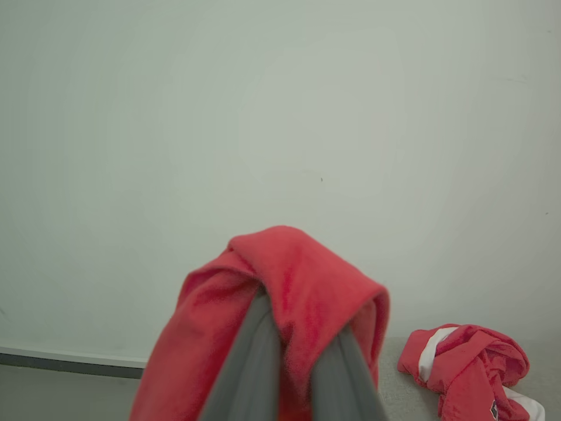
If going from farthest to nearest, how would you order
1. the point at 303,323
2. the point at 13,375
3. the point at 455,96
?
the point at 13,375 > the point at 455,96 > the point at 303,323

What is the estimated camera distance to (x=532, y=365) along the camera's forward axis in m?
0.366

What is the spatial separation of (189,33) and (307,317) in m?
0.731

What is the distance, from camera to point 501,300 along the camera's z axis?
0.678 metres

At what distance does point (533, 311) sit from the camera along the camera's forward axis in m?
0.674

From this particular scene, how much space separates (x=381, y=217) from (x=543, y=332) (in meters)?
0.574

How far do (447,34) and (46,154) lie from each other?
0.956 metres

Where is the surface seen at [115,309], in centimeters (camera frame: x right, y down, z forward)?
(-44.9, 26.9, 77.8)

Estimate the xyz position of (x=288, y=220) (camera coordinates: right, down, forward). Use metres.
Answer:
(0.019, 0.024, 0.676)

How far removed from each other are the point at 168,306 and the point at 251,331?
78.9 centimetres

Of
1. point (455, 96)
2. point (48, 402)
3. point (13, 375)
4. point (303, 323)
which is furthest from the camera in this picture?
point (13, 375)

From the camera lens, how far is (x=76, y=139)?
0.706m

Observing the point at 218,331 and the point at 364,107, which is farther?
the point at 364,107

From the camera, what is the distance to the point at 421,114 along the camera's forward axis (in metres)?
0.627

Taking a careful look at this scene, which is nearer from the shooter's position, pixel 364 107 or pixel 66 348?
pixel 364 107

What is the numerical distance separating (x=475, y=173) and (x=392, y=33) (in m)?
0.361

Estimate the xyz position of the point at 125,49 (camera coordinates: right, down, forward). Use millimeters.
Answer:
(-337, -351, 660)

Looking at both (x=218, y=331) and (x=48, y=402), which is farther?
(x=48, y=402)

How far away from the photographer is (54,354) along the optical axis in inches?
32.13

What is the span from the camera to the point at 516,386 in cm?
32.6

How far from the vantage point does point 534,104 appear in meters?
0.597

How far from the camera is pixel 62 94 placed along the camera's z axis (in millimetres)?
689

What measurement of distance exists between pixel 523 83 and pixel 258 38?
58.9 cm
